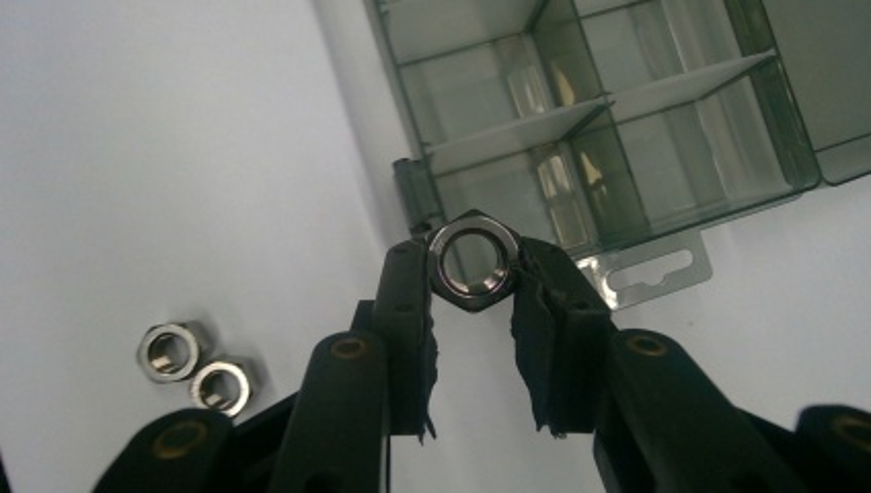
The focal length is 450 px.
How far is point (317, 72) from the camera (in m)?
0.180
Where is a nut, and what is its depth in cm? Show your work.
Location: (473, 294)
Opposite edges: (473, 210), (473, 311)
Apparent span = 311 - 210 = 101 px
Physical span ≈ 2.3 cm
Depth = focal length * physical span / apparent span = 450 * 2.3 / 101 = 10.2 cm
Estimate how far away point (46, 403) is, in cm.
16.5
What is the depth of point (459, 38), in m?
0.175
